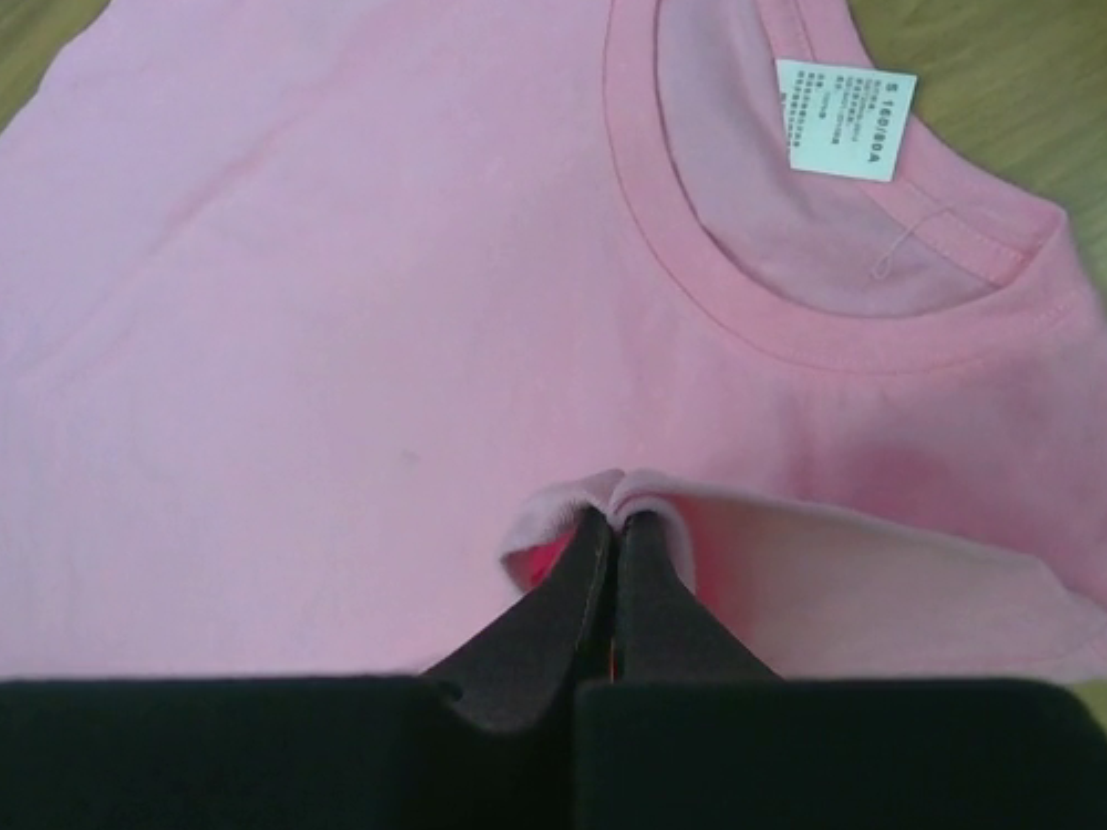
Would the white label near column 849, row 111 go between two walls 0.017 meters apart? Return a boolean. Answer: false
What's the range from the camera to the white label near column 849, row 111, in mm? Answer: The white label near column 849, row 111 sits about 253 millimeters away.
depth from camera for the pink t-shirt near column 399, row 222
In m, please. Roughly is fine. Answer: Roughly 0.33 meters from the viewpoint.
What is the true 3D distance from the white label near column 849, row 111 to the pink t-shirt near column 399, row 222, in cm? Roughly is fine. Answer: Looks like 17 centimeters.
